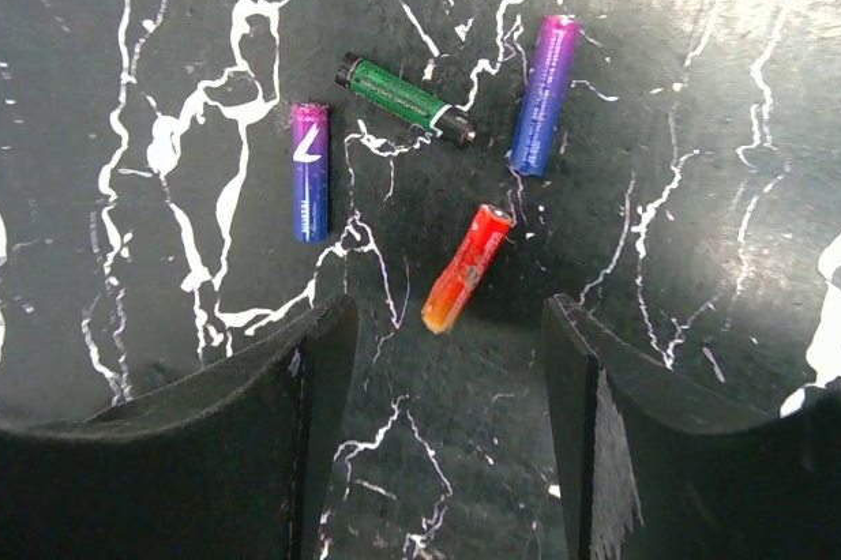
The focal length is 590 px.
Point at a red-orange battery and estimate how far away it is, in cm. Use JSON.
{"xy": [490, 226], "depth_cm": 17.2}
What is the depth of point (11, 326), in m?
0.237
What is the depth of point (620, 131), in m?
0.167
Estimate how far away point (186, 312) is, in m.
0.217
